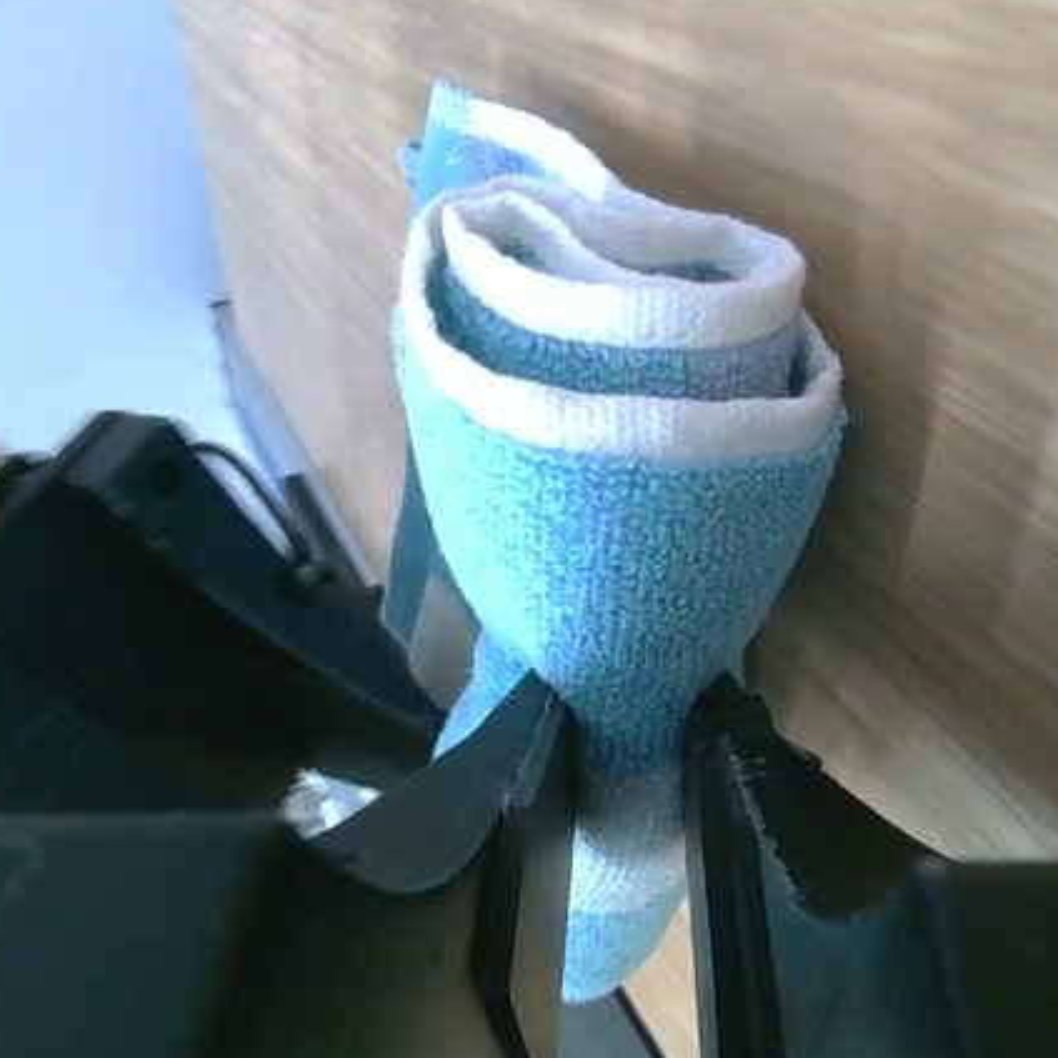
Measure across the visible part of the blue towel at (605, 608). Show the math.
Actual span ≈ 12.3 cm
Edges: (583, 1000), (629, 190)
Apparent span = √((629 - 583)² + (1000 - 190)²) = 811 px
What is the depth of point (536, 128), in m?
0.144
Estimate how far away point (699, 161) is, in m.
0.140
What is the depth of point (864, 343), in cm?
12.0
